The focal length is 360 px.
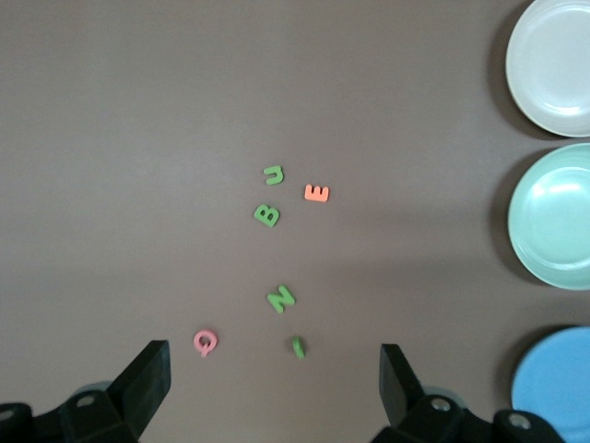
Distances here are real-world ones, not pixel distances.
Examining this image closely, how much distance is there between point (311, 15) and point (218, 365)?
0.513 metres

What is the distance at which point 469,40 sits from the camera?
1.582 feet

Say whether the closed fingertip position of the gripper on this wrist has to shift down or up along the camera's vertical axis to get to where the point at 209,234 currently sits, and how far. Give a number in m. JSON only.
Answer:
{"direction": "up", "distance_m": 0.049}

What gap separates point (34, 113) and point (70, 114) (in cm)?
5.0

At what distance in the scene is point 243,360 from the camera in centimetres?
52.8

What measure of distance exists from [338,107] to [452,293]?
1.017 feet

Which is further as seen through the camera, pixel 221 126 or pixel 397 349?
pixel 221 126

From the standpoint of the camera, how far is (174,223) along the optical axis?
50.8cm

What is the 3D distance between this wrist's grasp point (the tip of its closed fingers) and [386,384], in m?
0.052

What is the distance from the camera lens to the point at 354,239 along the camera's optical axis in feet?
1.669

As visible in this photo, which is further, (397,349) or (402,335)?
(402,335)

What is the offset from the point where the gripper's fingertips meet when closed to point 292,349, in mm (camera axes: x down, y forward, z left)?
(120, 361, -3)

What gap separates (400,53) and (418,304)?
1.152 ft

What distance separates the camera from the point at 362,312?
1.704 ft

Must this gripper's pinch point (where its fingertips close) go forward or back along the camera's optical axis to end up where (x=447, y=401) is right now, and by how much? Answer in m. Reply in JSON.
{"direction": "back", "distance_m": 0.059}

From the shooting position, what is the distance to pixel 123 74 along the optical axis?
1.602 ft

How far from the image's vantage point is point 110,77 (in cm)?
48.9

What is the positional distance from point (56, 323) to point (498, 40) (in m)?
0.745

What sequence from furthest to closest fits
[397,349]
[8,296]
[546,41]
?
1. [8,296]
2. [546,41]
3. [397,349]

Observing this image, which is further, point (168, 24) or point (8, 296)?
point (8, 296)

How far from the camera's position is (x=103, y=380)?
0.531 meters

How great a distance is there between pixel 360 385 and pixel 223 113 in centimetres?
44.1

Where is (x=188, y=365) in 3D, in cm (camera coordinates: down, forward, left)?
(20.8, 52.9, 16.3)

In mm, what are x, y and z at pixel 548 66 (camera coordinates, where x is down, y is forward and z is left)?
(-215, 480, -339)

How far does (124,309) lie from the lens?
0.521 metres

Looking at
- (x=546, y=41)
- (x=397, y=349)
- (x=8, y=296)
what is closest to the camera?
(x=397, y=349)

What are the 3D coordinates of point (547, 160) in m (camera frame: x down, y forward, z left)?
(-0.088, 0.475, -0.334)
